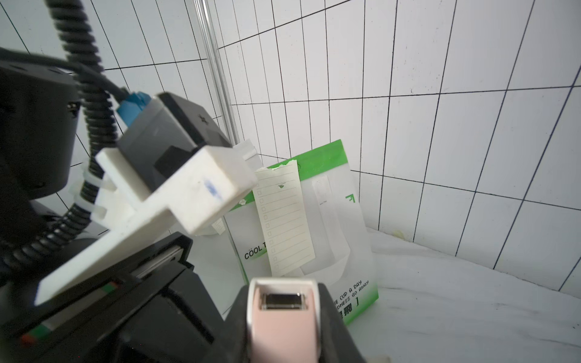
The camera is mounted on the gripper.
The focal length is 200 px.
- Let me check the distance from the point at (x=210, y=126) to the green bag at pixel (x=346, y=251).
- 10.8 inches
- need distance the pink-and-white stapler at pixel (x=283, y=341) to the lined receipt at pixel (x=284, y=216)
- 8.2 inches
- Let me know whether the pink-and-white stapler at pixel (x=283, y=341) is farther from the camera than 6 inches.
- no
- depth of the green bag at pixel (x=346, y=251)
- 11.8 inches
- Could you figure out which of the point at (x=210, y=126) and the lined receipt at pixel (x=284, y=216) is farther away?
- the lined receipt at pixel (x=284, y=216)
